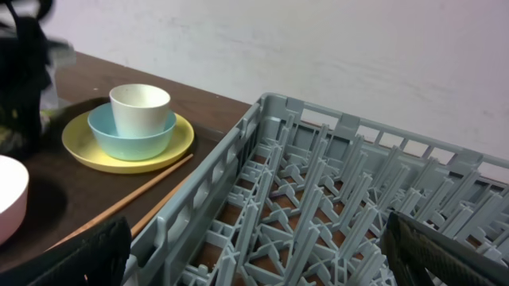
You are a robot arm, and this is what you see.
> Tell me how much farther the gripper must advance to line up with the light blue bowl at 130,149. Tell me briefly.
Around 23.6 centimeters forward.
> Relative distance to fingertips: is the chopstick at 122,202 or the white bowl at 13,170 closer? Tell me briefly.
Looks like the chopstick.
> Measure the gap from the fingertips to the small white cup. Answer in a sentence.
It measures 33.1 centimeters.
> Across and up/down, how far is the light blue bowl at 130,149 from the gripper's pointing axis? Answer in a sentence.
Move 16.5 centimeters to the left and 8.1 centimeters down.
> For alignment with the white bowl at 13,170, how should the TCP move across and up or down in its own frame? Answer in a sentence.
Aligning the claw with the white bowl at 13,170 in the end effector's frame takes 24.8 centimeters to the left and 6.5 centimeters down.
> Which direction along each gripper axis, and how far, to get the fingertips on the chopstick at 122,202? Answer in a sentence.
Using the gripper's own axes, the move from the fingertips to the chopstick at 122,202 is 15.0 centimeters to the left, 11.6 centimeters down and 16.8 centimeters forward.
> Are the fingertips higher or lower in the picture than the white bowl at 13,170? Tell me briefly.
In the picture, the fingertips appear lower than the white bowl at 13,170.
